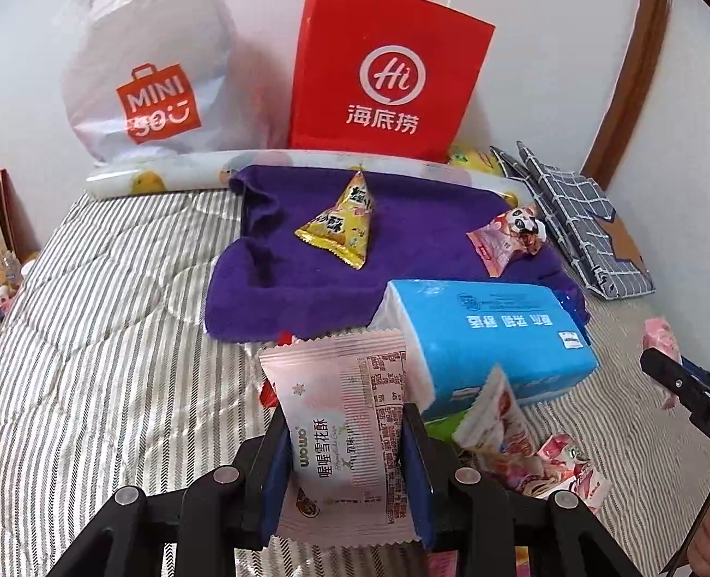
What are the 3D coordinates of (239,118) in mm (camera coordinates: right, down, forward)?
(-134, -206, 345)

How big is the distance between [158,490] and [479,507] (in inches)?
6.59

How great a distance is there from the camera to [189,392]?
18.6cm

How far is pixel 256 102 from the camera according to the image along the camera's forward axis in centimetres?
36.3

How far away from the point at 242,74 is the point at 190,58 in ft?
0.236

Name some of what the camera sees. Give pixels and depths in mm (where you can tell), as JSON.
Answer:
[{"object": "striped bed cover", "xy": [111, 337], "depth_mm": 200}, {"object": "pale pink snack packet", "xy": [340, 391], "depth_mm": 98}, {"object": "white plastic shopping bag", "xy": [143, 69]}, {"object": "purple towel", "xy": [285, 260], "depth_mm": 288}, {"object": "pink triangular panda-print bag", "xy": [510, 239], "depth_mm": 329}, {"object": "yellow triangular snack bag", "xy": [340, 223], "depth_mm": 296}]

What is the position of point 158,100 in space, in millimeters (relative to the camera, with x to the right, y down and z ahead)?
(-216, -221, 288)

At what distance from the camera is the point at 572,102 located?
529 millimetres

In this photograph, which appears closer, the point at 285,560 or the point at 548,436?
the point at 285,560

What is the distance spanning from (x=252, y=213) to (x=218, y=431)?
19.6 cm

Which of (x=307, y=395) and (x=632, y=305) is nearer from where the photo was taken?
(x=307, y=395)

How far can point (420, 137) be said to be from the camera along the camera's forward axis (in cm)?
42.8

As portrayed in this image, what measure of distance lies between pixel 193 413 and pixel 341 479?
4.96 inches

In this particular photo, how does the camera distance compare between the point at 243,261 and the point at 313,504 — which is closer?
the point at 313,504

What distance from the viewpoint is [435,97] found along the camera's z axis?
389 mm

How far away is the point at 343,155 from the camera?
0.384 meters

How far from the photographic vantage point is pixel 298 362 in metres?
0.099

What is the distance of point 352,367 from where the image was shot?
0.099 m
